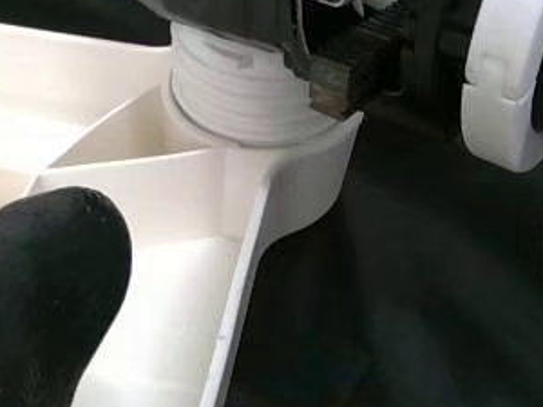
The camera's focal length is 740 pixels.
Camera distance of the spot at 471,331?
Its depth is about 23.4 cm.
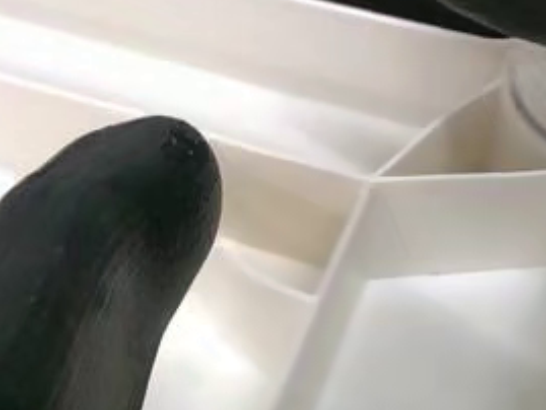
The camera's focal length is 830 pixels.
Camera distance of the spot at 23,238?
Its depth is about 7.2 cm.
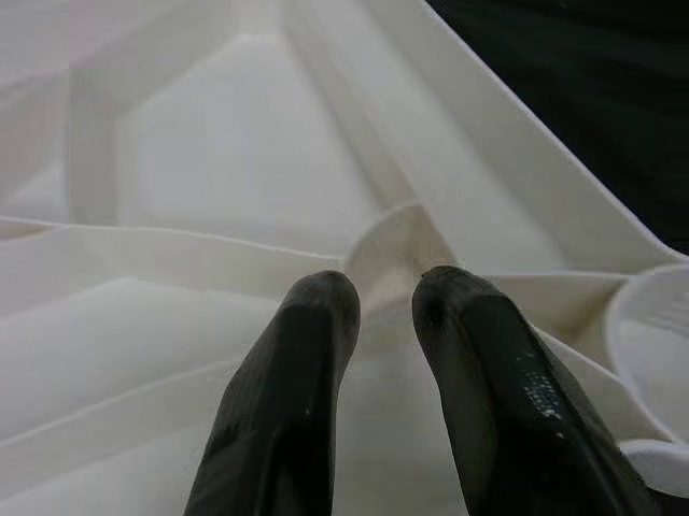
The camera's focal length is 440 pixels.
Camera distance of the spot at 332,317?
Its depth is about 7.4 cm.
